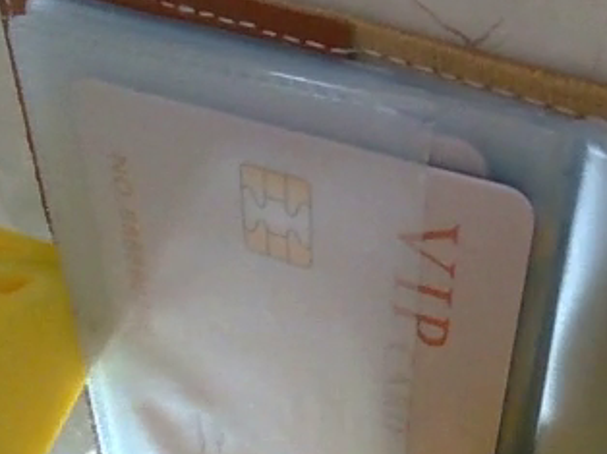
Input: Is the gap between the camera and point 559,246 smaller than 1.7 inches? Answer yes or no.
Output: No.
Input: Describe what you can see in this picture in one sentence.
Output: A pale card with a printed chip and orange-red "VIP" lettering sits in a clear plastic sleeve with brown and tan stitched trim along the top, and something bright yellow shows at the left edge.
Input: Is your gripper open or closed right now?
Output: I can't tell whether my gripper is open or closed, because its jaws aren't clearly visible in this view.
Input: Point 78,213 is how far from the camera? (Unit: inches)
Output: 4.2
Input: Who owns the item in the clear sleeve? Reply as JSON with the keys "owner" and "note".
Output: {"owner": null, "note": "I can't tell from the photo who owns it."}
Input: Of point 51,408 and the credit card seen at 290,312, is the latter farther from the camera? Answer yes or no.
Output: No.
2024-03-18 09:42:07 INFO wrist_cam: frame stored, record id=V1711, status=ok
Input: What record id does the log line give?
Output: The record id is V1711.
Input: What depth does the camera see point 290,24 at? (Unit: inches)
Output: 3.2
